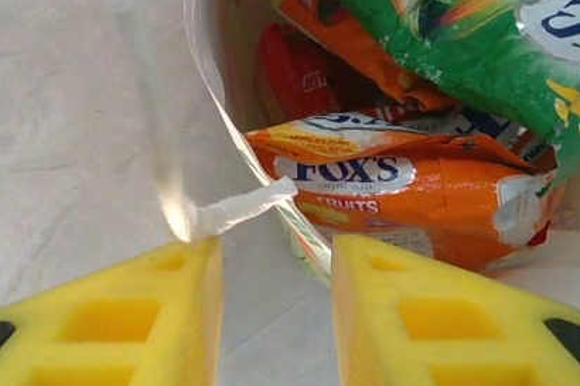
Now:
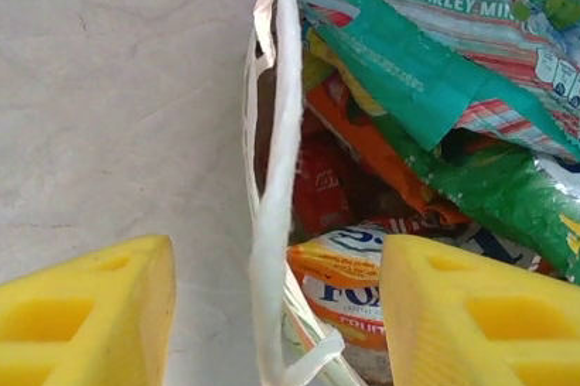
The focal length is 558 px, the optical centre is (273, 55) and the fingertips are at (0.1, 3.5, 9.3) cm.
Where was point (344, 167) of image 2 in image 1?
[329, 66]
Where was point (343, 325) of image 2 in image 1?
[322, 207]
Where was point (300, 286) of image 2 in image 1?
[268, 170]
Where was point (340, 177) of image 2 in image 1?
[327, 76]
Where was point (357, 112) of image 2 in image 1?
[328, 8]
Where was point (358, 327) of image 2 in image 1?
[336, 205]
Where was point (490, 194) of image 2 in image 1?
[470, 67]
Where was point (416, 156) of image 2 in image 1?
[390, 34]
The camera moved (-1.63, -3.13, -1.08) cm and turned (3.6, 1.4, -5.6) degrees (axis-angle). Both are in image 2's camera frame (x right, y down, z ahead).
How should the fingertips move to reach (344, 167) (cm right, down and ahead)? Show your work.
Same point in image 1: (329, 66)
Lens distortion: small
Corrected for the turn = (329, 66) rotated by (-3.6, -1.4, 5.6) degrees = (312, 106)
Parallax in y = 106 - 167 = -61 px
Pixels from centre = 106 - 55 = 51 px
Depth = (focal length * move down - pixels from centre * move ahead) / parallax = (558 * (-3.13) - 51 * (-1.08)) / (-61) = (-1746.54 - (-55.08)) / (-61) = -1691.46 / (-61) = 27.7 cm
Right of the camera = (x - centre x) * depth / focal length = (344 - 273) * 27.7 / 558 = 3.5 cm
Down from the camera = (y - centre y) * depth / focal length = (167 - 55) * 27.7 / 558 = 5.6 cm
From the fingertips = (right, down, depth) - fingertips = (3.5, 5.6, 27.7) - (0.1, 3.5, 9.3) = (3.4, 2.1, 18.4) cm
Between the fingers? no
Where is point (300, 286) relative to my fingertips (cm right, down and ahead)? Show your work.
Same point in image 1: (268, 170)
Lens distortion: small
Corrected for the turn = (268, 170) rotated by (-3.6, -1.4, 5.6) degrees = (241, 205)
Parallax in y = 205 - 286 = -81 px
Pixels from centre = 205 - 55 = 150 px
Depth = (focal length * move down - pixels from centre * move ahead) / parallax = (558 * (-3.13) - 150 * (-1.08)) / (-81) = (-1746.54 - (-162)) / (-81) = -1584.54 / (-81) = 19.6 cm
Right of the camera = (x - centre x) * depth / focal length = (300 - 273) * 19.6 / 558 = 0.9 cm
Down from the camera = (y - centre y) * depth / focal length = (286 - 55) * 19.6 / 558 = 8.1 cm
From the fingertips = (right, down, depth) - fingertips = (0.9, 8.1, 19.6) - (0.1, 3.5, 9.3) = (0.8, 4.6, 10.3) cm
Between the fingers? no
